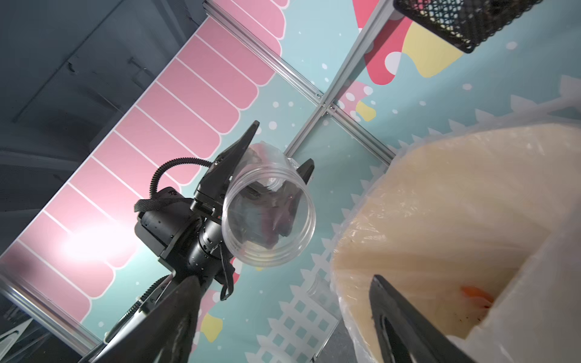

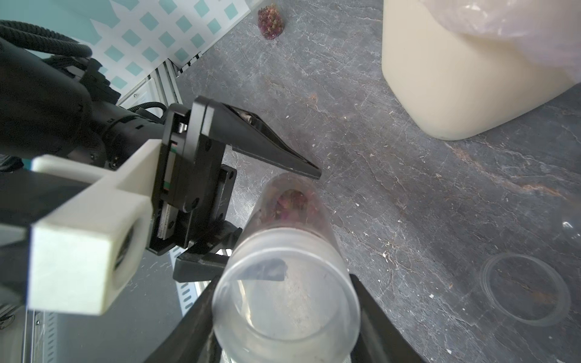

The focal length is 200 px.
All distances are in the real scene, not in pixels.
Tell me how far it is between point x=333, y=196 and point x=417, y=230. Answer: Approximately 11.8 centimetres.
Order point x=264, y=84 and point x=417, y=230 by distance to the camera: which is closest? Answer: Point x=417, y=230 is the nearer one.
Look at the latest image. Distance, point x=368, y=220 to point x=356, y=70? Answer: roughly 24.6 centimetres
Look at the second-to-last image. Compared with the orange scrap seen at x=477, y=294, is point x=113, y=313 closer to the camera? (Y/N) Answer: N.
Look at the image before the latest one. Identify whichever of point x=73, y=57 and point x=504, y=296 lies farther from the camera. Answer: Point x=73, y=57 is deeper.
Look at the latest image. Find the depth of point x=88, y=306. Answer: Around 6.3 centimetres.
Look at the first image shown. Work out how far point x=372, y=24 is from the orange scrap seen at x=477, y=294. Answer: I get 44.2 centimetres.
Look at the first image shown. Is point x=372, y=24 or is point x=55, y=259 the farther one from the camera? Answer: I'd go with point x=55, y=259.
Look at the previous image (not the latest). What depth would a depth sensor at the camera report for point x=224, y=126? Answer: Estimated at 71.1 centimetres.
